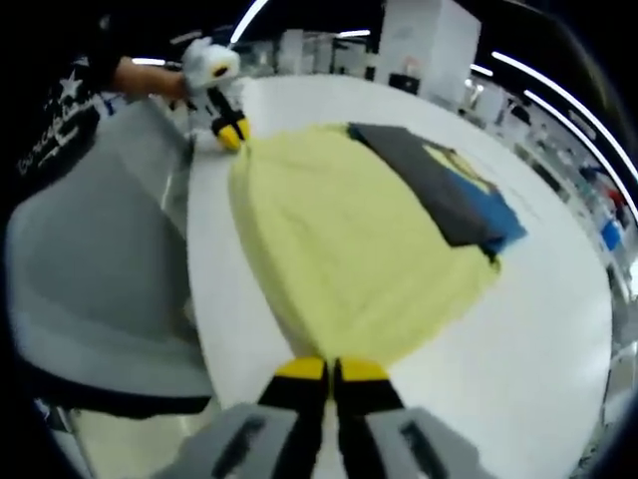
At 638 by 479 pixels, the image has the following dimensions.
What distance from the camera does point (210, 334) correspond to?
132 millimetres

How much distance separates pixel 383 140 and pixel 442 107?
2.796 m

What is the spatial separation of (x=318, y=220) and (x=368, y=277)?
0.220 feet

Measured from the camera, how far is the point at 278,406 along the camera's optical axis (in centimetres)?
6.1

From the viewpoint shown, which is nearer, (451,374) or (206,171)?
(451,374)

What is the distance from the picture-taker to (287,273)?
0.471 ft

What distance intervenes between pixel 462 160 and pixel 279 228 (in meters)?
0.388

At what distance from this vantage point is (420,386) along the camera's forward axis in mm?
112

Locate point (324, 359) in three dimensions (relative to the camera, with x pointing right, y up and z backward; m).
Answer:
(-0.001, -0.058, -0.109)

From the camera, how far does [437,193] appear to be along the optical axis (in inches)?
8.87

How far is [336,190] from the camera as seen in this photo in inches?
8.54

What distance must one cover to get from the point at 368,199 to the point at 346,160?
8.4 cm

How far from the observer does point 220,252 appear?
174 millimetres

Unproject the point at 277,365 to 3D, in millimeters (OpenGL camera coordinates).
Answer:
(-33, -72, -123)

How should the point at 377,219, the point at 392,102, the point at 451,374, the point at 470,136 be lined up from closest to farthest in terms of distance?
the point at 451,374
the point at 377,219
the point at 470,136
the point at 392,102

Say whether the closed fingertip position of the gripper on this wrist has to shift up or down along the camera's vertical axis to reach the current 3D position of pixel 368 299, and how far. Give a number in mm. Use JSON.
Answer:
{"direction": "up", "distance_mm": 26}

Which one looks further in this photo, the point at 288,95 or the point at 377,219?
the point at 288,95

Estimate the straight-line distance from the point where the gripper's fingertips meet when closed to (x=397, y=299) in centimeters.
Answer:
4.9

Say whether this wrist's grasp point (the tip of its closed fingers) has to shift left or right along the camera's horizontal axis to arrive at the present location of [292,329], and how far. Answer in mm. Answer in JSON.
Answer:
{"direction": "left", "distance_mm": 34}

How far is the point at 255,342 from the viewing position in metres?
0.131

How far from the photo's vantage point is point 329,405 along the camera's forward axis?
0.330 feet

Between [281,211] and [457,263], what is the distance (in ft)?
0.549

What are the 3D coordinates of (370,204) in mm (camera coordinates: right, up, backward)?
(44, 54, -207)

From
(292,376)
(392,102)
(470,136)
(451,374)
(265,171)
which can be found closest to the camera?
(292,376)

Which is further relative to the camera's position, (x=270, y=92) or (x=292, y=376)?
(x=270, y=92)

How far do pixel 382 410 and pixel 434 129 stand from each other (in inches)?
24.52

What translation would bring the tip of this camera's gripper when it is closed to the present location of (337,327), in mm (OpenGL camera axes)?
(-5, 12, 4)
